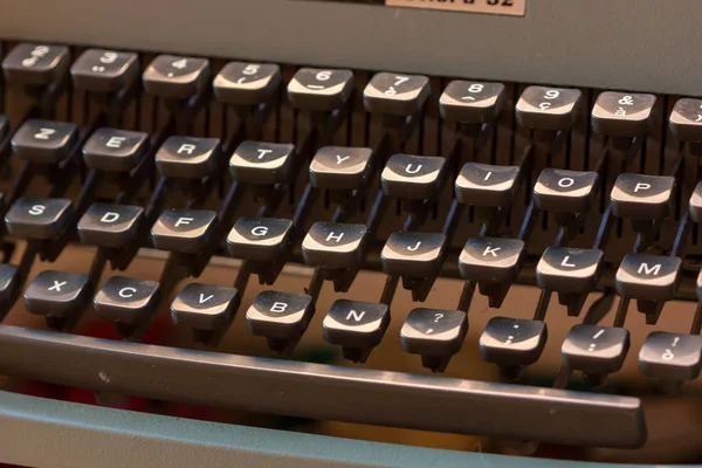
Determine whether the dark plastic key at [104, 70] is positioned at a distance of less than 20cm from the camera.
no
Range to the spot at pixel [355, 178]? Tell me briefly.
Relative to the camera, the spot at pixel [355, 178] sits at a depth of 29.4cm.
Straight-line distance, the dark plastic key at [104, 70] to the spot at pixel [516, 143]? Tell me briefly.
From the dark plastic key at [104, 70] to the spot at pixel [516, 143] it is 8.5cm.
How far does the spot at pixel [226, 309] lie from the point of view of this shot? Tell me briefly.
The distance between the lens and the spot at pixel [226, 309] is 28.5cm.
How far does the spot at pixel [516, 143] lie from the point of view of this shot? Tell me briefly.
The camera is separated from the spot at pixel [516, 143] by 31.3cm.
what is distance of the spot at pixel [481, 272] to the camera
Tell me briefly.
From the lens, the spot at pixel [481, 272] is about 28.0cm away.
